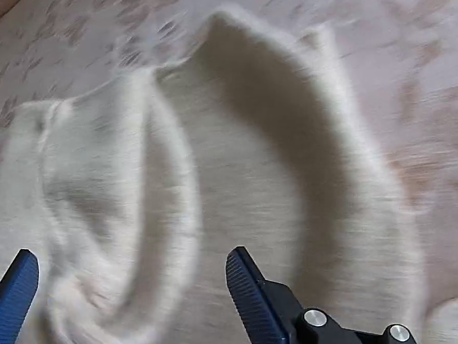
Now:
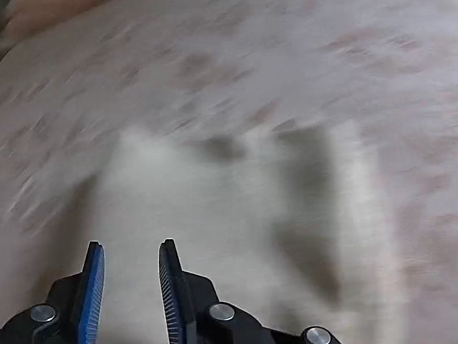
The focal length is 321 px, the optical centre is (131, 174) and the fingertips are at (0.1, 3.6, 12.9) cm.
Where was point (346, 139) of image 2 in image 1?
[310, 24]
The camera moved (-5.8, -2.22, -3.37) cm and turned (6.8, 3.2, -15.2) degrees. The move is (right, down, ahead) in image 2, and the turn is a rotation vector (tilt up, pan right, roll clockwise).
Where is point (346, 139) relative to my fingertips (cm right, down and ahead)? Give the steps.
In image 1: (310, 24)
Lens distortion: too large to triangulate
Depth by eye ≈ 26.7 cm
Right of the camera ≈ 21.6 cm
Down from the camera ≈ -3.5 cm
From the fingertips = (right, down, depth) - fingertips = (21.6, -3.5, 26.7) - (0.1, 3.6, 12.9) = (21.5, -7.1, 13.8) cm
Between the fingers? no
